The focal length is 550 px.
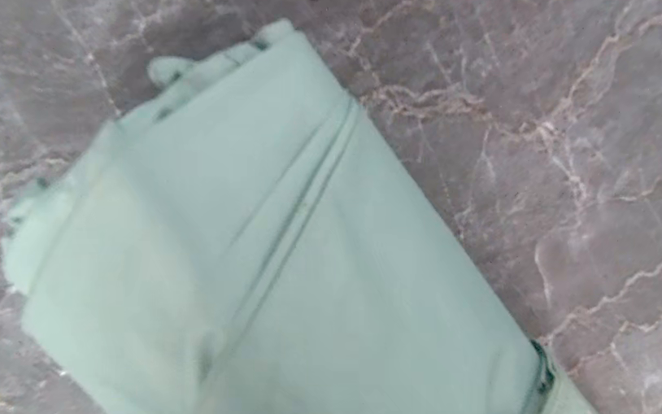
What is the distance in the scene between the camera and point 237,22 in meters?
0.12

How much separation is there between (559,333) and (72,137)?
0.364 ft

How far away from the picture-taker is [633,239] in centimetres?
11.5

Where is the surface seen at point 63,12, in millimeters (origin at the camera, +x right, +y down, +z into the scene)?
(-52, -35, 117)

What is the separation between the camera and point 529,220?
0.381 feet

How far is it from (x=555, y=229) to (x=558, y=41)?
37mm

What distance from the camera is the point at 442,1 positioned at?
11.3 cm

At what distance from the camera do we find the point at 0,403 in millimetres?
126

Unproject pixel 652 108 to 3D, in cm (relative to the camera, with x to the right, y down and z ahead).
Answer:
(7.0, -2.0, 11.2)

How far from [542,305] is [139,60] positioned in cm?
9.8

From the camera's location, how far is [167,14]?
0.12 metres

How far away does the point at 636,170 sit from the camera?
0.11m

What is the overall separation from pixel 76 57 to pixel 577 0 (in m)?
0.10

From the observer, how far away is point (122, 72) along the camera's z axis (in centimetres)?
11.8

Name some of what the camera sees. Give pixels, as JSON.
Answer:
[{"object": "mint umbrella", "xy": [273, 285]}]
